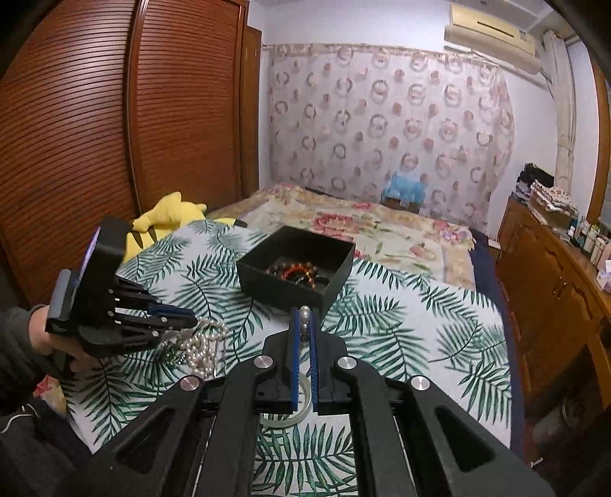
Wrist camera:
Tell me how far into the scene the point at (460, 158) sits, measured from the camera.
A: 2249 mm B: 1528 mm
B
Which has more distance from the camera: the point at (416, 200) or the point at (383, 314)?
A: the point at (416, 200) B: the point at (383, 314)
A
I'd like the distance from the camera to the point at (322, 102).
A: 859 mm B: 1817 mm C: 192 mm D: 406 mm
B
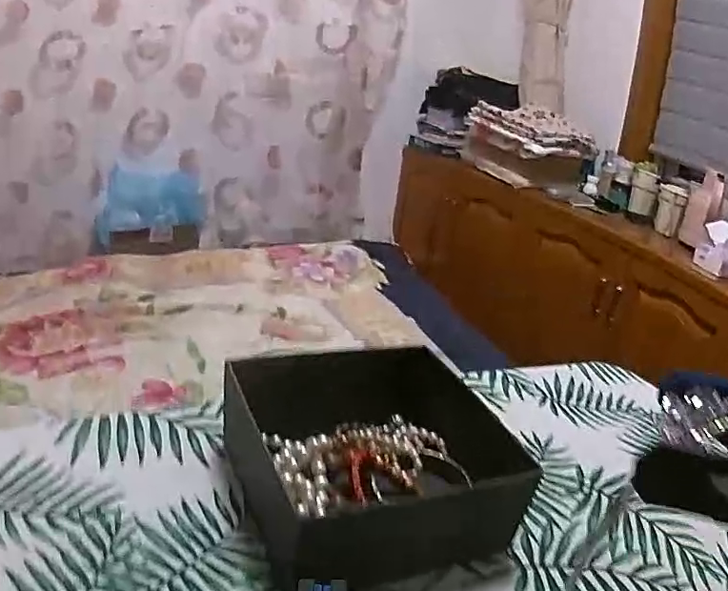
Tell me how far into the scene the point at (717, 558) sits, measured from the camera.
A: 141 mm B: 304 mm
B
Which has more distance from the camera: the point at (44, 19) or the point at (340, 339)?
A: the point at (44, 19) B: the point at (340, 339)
A
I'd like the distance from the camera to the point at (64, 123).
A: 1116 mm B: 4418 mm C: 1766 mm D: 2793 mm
C
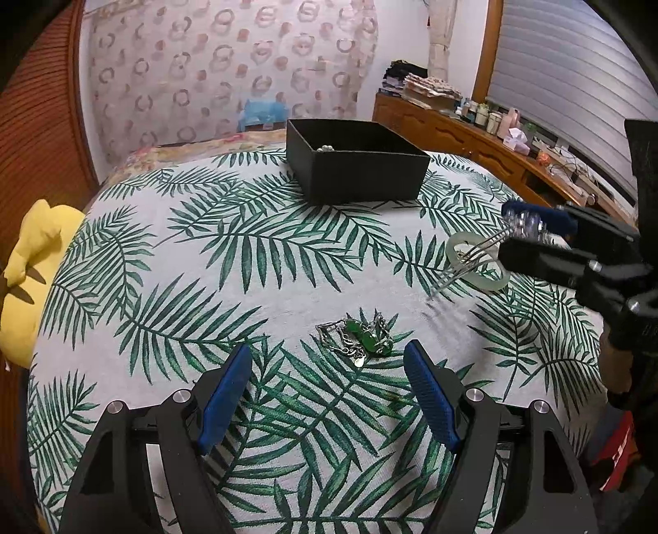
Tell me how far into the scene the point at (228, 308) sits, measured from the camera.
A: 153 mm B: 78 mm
A
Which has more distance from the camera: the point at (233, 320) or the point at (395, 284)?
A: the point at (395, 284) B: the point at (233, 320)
A
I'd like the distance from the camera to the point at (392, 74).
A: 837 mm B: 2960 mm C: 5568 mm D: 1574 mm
D
